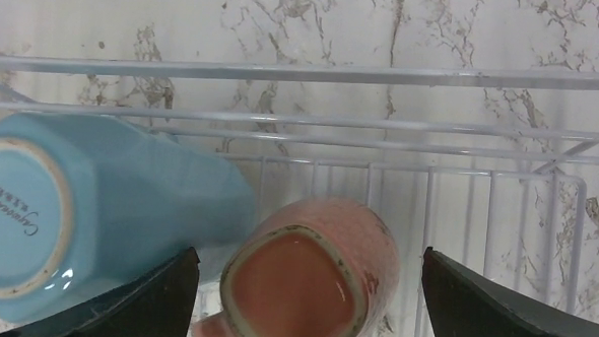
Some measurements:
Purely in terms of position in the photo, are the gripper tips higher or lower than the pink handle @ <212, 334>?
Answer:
Higher
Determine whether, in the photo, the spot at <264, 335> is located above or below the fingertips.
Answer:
Below
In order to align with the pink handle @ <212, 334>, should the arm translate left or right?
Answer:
Left
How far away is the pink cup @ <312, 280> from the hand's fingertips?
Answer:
2.5 cm
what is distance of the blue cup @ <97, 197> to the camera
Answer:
11.2 cm
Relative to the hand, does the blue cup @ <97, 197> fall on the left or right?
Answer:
Left
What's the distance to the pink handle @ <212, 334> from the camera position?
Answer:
13.1 cm
